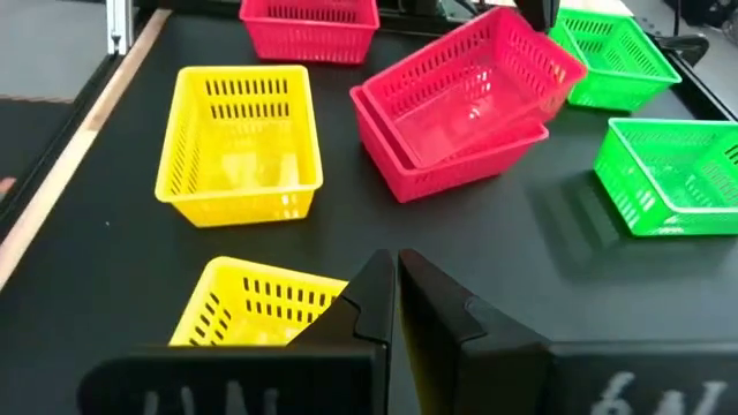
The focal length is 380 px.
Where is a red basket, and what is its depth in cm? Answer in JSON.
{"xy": [318, 30], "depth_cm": 41.1}
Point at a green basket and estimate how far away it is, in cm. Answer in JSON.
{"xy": [667, 160], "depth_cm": 39.6}
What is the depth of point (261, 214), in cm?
29.3
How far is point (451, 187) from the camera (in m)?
0.351
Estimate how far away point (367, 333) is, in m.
0.061
